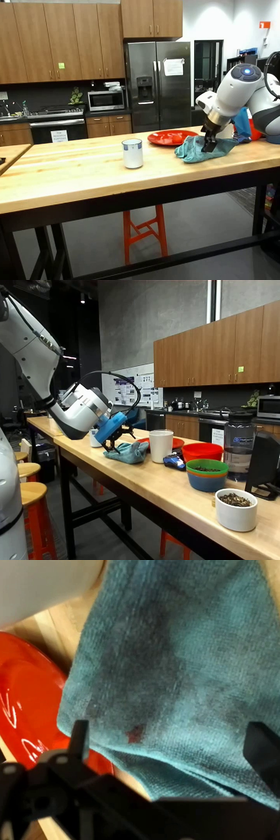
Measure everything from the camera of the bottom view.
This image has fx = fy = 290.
### how much further back is the spot at pixel 163,595 compared to the spot at pixel 240,798
Report lengths in meters. Answer in a sentence.
It's 0.038 m deeper.

### is the blue towel at 196,657 behind the spot at pixel 125,798 depth-wise
True or false?
True

### From where the camera sits, does the spot at pixel 251,597 lie nearer than the spot at pixel 31,629? True or false?
True

### Distance of the spot at pixel 206,624 from the lens? Report lengths in meters. Answer in a sentence.
Its depth is about 0.152 m.

